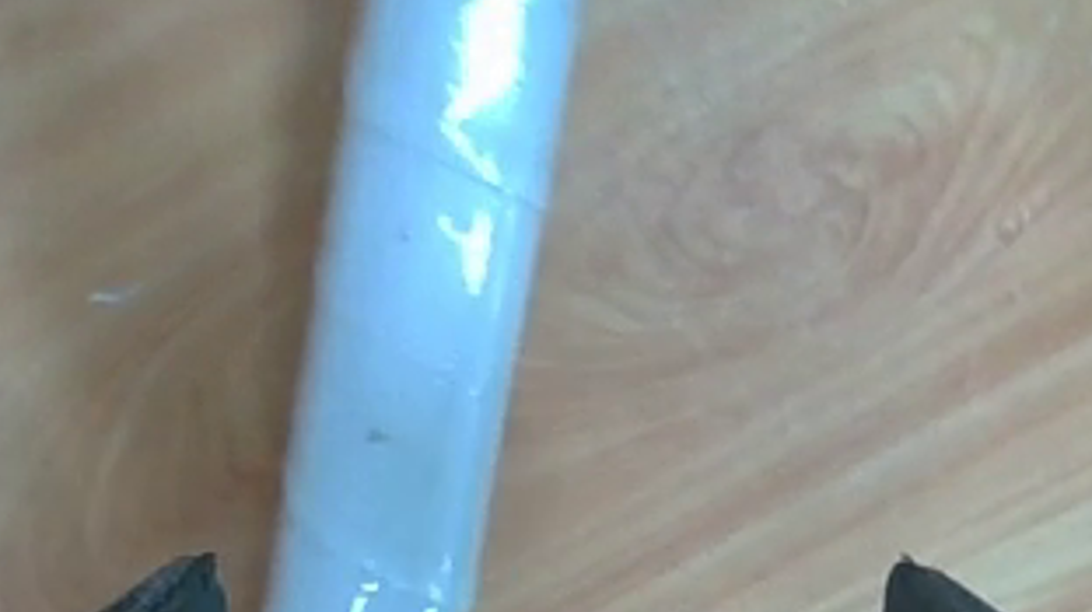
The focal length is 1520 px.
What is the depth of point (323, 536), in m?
0.19
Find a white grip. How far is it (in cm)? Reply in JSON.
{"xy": [470, 12], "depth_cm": 17.2}
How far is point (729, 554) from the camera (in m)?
0.23
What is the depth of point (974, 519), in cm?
23.4
